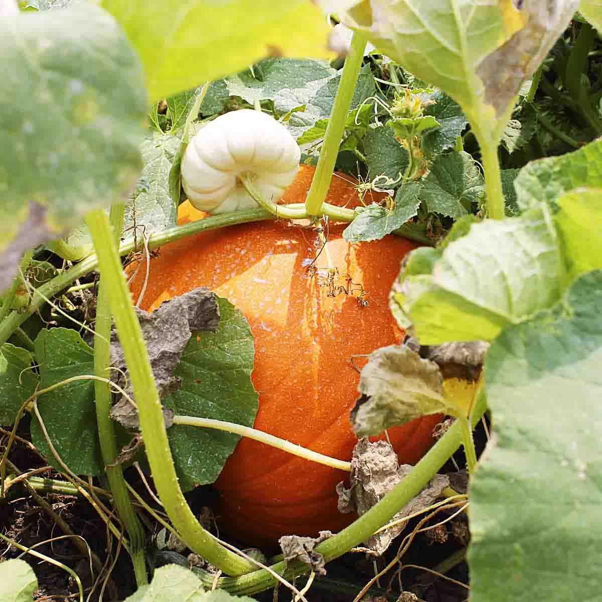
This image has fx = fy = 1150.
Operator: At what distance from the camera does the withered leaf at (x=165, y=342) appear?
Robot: 970 mm.
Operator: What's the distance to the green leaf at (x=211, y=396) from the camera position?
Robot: 1017 mm.
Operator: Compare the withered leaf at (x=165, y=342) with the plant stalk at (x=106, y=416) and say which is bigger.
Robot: The plant stalk.
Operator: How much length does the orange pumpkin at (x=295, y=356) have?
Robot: 335 mm.
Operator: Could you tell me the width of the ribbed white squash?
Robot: 107 mm.
